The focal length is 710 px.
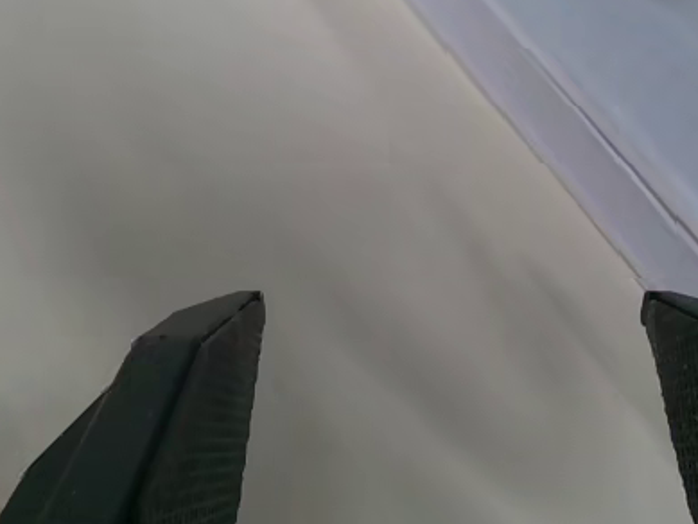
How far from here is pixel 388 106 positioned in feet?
0.608

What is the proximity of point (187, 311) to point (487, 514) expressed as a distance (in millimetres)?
82

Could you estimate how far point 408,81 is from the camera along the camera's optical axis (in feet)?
0.623

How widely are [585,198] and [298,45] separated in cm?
8.5

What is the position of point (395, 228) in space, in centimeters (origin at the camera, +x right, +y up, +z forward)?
(1.1, 0.8, 17.1)

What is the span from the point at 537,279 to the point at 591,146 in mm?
36

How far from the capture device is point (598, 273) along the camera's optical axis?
0.177 m

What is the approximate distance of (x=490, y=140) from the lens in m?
0.187

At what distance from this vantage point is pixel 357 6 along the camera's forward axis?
0.196 m

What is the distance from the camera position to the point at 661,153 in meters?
0.166

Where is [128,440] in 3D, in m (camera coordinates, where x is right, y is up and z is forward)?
(-0.020, -0.016, 0.064)

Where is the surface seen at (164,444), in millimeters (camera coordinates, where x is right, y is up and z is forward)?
(-16, -16, 64)

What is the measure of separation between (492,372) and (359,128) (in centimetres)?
7.0

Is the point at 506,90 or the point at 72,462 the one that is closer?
the point at 72,462

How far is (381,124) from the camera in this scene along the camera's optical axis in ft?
0.599

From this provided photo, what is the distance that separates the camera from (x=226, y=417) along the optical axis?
8.3cm

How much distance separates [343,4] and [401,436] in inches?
4.69

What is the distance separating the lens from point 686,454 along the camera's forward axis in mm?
88

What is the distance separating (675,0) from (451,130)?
76 millimetres

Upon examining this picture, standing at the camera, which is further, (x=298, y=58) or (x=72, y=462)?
(x=298, y=58)
